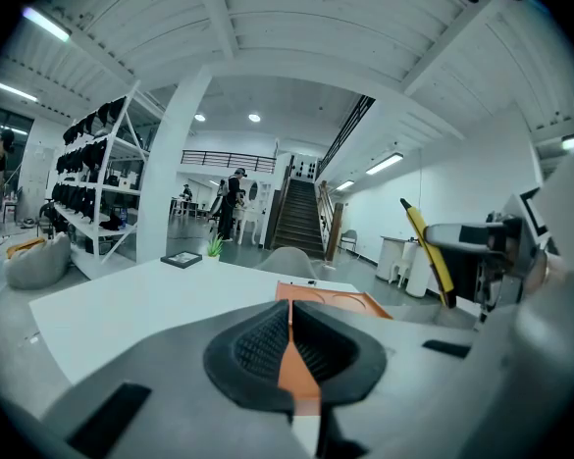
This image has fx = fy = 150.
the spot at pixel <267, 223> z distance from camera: 311.0 centimetres
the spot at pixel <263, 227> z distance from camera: 314.4 centimetres
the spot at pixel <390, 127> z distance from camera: 181.0 centimetres
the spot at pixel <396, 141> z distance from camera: 224.9 centimetres
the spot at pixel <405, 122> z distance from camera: 167.9 centimetres
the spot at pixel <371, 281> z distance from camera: 214.5 centimetres
